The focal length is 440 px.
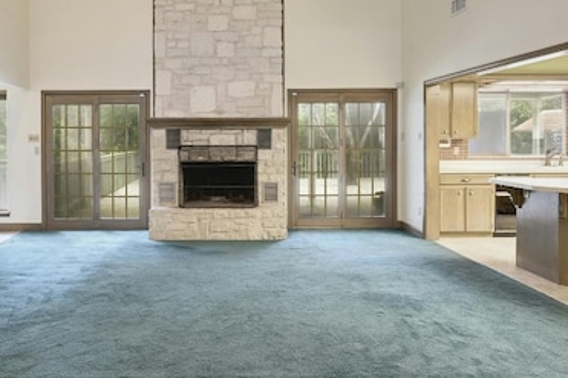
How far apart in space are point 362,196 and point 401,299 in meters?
3.19

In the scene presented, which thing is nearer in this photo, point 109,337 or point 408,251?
point 109,337

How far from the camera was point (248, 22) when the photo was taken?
636 cm

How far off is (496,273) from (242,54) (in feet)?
13.8

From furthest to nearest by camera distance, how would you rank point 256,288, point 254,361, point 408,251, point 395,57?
1. point 395,57
2. point 408,251
3. point 256,288
4. point 254,361

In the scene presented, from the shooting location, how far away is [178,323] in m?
3.33

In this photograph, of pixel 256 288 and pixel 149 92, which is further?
pixel 149 92

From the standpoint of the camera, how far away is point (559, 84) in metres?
7.27

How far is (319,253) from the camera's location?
559 cm

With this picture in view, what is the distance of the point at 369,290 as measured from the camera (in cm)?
432

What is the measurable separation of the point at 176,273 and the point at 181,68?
3.21m

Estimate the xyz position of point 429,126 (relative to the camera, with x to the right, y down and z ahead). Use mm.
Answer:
(1954, -905, 6363)

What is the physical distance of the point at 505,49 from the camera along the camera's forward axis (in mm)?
4611

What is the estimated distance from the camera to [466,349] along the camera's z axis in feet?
10.5

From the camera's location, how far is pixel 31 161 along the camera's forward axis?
6.20m

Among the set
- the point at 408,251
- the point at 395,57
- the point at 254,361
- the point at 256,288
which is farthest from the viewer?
the point at 395,57

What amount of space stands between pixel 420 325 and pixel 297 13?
4.80 meters

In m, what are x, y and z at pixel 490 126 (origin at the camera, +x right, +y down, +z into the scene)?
(3.26, -1.06, 7.58)

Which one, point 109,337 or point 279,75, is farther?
point 279,75

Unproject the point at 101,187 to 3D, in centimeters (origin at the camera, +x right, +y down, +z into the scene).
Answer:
(-288, -3, 651)

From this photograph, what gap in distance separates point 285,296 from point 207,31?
4148mm

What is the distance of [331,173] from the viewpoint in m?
7.07

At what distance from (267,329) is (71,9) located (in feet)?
18.2
